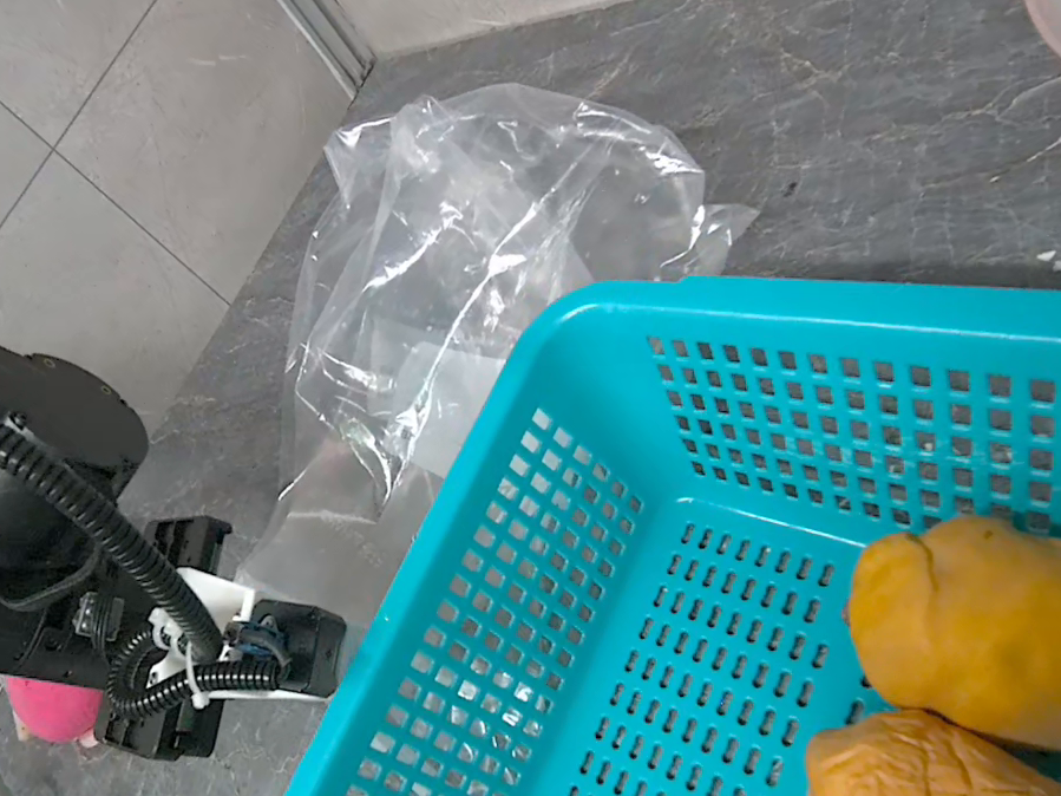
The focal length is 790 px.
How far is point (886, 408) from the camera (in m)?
0.260
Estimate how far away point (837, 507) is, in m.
0.311
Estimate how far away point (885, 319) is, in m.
0.238
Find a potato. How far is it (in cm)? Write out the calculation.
Position in the image: (1022, 634)
Endpoints: (991, 736), (1052, 537)
Size in the image = √((1052 − 991)² + (736 − 537)²) = 208 px
Real size ≈ 5.7 cm
Distance from the camera = focal length × real size / size in the image = 790 × 5.7 / 208 = 21.6 cm
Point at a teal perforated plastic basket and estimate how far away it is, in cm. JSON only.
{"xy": [550, 782], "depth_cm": 34.5}
